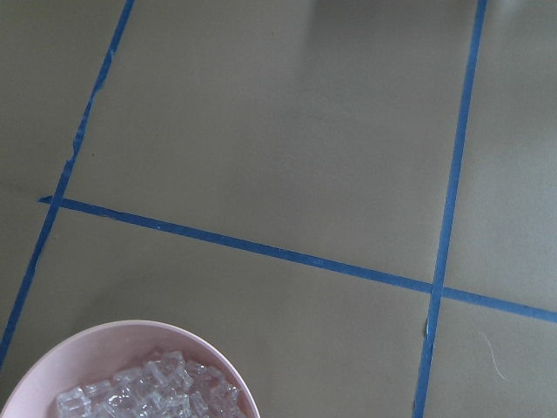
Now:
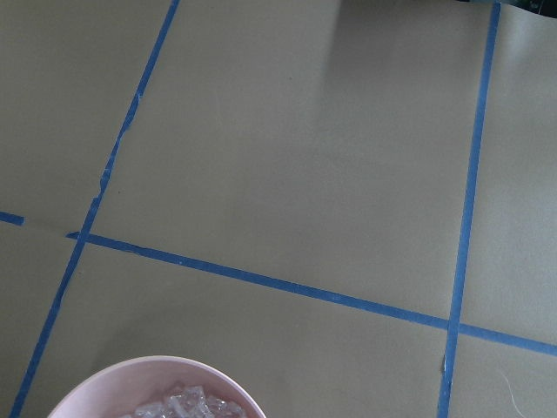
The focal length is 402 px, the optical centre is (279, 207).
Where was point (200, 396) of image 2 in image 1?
[179, 361]
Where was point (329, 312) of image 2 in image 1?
[311, 276]
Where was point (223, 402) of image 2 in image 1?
[202, 367]
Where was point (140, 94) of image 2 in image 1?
[113, 50]
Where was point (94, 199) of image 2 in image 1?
[67, 162]
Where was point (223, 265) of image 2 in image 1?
[203, 229]
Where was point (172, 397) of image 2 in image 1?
[151, 362]
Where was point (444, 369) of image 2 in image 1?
[426, 333]
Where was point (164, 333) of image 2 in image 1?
[142, 299]
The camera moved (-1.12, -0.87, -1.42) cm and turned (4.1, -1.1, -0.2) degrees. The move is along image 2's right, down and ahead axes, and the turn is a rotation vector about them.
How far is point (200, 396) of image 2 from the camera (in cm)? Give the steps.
Match in image 1: (179, 361)
Lens distortion: small
Without the rotation = (179, 361) rotated by (-4.1, 1.1, 0.2) degrees = (184, 394)
Shift in x = 184 − 200 = -16 px
Pixels from centre = 184 − 279 = -95 px
Depth = (focal length × move right − pixels from centre × move ahead) / shift = (402 × (-1.12) − (-95) × (-1.42)) / (-16) = (-450.24 − 134.9) / (-16) = -585.14 / (-16) = 36.6 cm
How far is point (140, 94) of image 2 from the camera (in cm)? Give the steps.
Match in image 1: (113, 50)
Lens distortion: small
Without the rotation = (113, 50) rotated by (-4.1, 1.1, 0.2) degrees = (126, 83)
Shift in x = 126 − 140 = -14 px
Pixels from centre = 126 − 279 = -153 px
Depth = (focal length × move right − pixels from centre × move ahead) / shift = (402 × (-1.12) − (-153) × (-1.42)) / (-14) = (-450.24 − 217.26) / (-14) = -667.5 / (-14) = 47.7 cm
